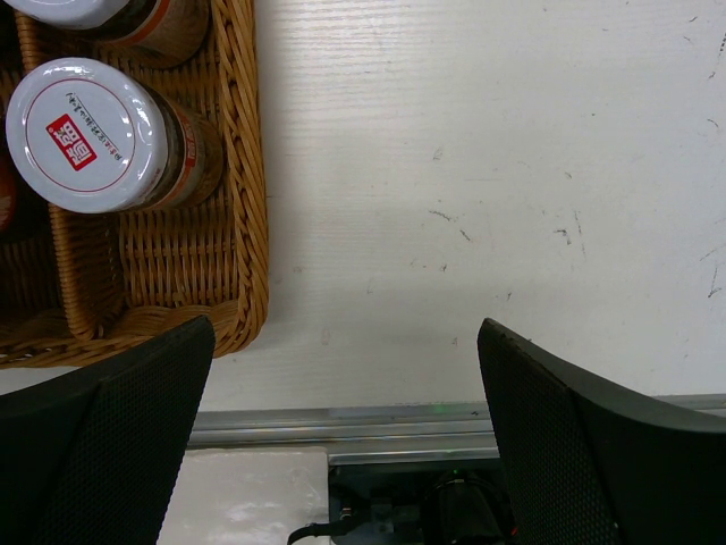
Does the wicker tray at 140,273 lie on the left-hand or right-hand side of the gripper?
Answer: left
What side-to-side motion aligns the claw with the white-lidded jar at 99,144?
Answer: left 10.1 centimeters
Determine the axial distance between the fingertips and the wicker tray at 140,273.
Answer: about 10.2 centimeters
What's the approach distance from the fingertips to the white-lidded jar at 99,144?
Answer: about 7.2 centimeters
